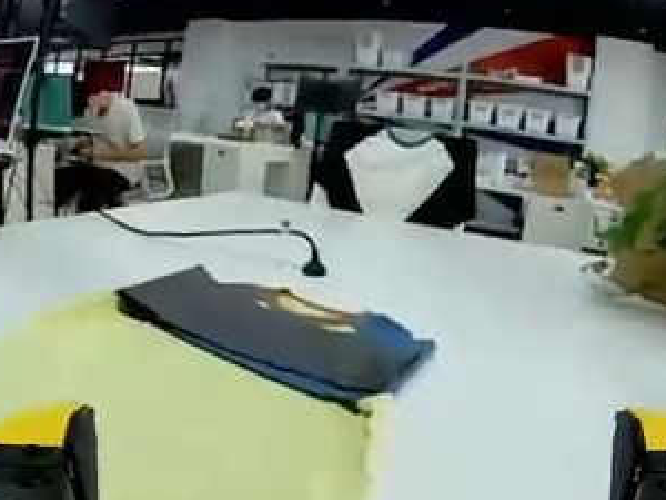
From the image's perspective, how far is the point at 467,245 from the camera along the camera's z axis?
1.042 meters

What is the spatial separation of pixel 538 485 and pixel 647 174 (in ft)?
2.436

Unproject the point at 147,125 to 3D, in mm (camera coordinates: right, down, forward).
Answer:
(-1172, -757, 2707)

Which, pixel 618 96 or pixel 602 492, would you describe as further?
pixel 618 96

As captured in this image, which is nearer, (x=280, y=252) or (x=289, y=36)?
(x=280, y=252)

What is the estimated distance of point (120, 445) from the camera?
0.906 ft

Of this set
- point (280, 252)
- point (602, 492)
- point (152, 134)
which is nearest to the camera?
point (602, 492)

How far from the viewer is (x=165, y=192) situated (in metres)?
2.847

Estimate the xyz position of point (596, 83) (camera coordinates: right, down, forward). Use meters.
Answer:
(2.900, -1.783, 4.337)

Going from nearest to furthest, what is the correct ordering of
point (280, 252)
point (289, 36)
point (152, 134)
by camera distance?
point (280, 252), point (152, 134), point (289, 36)

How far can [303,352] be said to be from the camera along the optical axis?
17.70 inches

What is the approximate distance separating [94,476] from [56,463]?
26 mm

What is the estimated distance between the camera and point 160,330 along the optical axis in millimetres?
458

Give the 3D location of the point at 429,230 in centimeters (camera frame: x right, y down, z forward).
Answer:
(24.4, -4.9, 117.1)

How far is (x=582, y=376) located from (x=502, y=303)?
23.5 centimetres

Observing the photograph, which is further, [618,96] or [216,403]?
[618,96]

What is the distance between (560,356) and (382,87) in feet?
16.962

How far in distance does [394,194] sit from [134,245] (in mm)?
784

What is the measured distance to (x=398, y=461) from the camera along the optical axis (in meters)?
0.307

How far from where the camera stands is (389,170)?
133.1cm

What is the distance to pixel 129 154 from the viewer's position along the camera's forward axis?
8.366 feet

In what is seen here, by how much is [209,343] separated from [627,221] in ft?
2.174

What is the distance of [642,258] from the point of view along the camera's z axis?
2.456 feet
